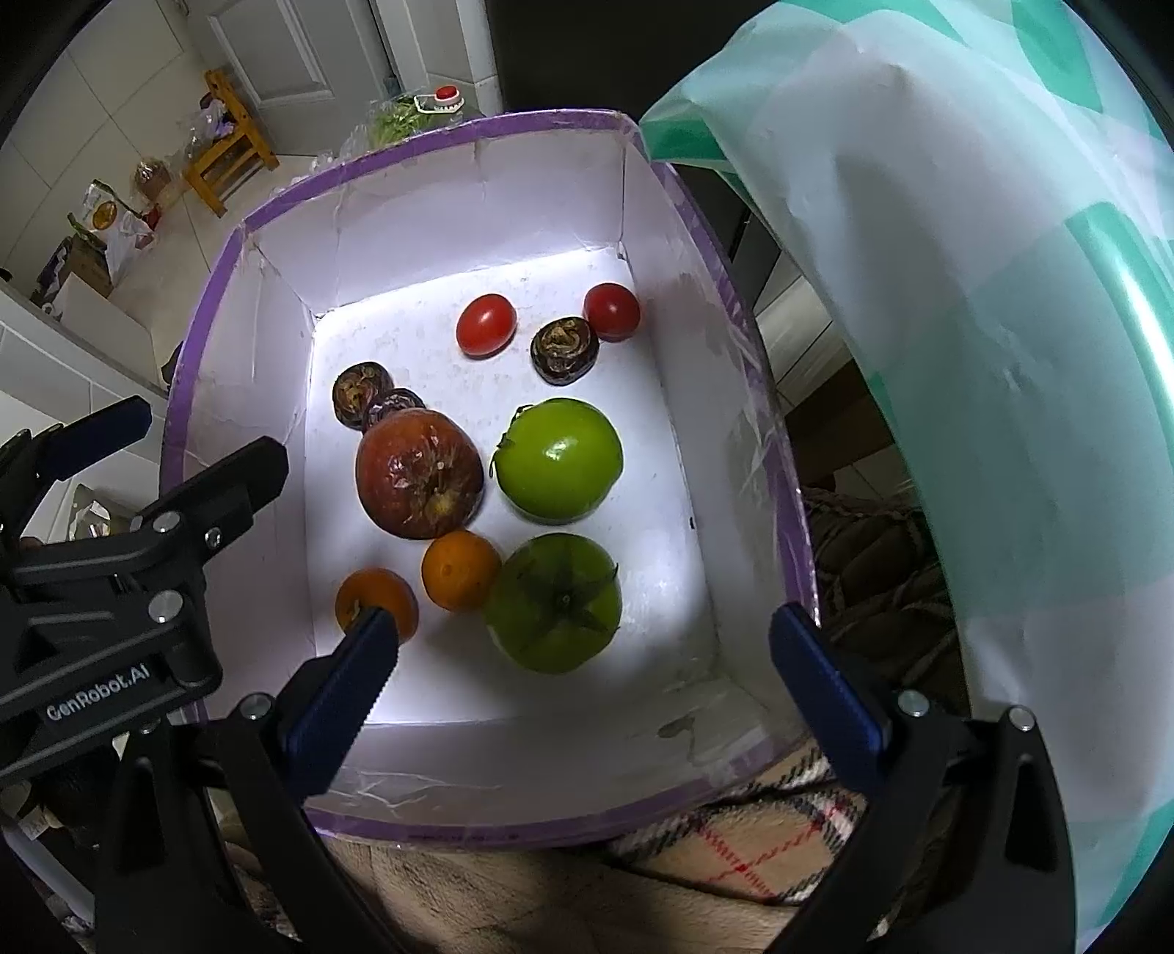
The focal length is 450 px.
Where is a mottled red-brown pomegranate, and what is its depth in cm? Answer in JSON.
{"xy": [417, 468], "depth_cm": 17.7}
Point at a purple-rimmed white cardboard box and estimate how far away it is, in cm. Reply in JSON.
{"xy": [360, 263], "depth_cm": 23.8}
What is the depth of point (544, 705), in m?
0.204
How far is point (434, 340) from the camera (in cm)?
25.7
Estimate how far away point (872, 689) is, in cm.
6.5
